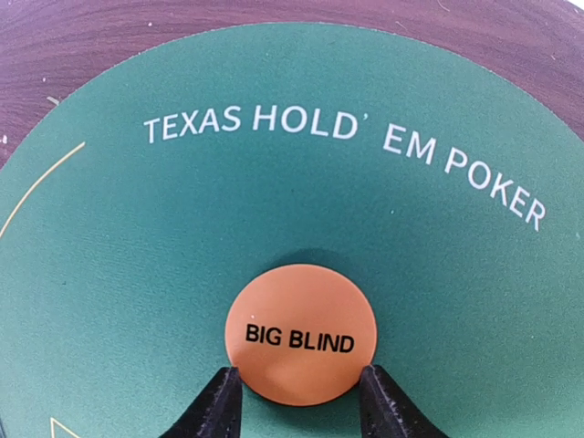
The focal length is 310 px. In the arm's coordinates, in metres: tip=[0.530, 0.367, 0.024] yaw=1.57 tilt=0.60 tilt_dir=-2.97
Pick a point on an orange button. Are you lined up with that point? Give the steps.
Orange button: at (301, 330)
Where the gripper would land if lowered straight down: (301, 382)
Offset right in the picture ≈ 0.001 m
Offset up in the picture ≈ 0.019 m
Picture right, in the arm's axes = (cos(yaw), sin(yaw)) = (cos(1.57), sin(1.57)) = (0.001, 1.000)
Picture up, in the arm's axes = (-sin(yaw), cos(yaw)) = (-1.000, 0.001)
Move = offset right × picture right + offset up × picture up = 0.001 × (0.001, 1.000) + 0.019 × (-1.000, 0.001) = (-0.019, 0.001) m
New position = tip + move = (0.530, 0.367) + (-0.019, 0.001) = (0.511, 0.368) m
Distance to move = √((-0.019)² + 0.001²) = 0.019 m
Lined up (within 0.02 m)? 0.019 < 0.02, so yes
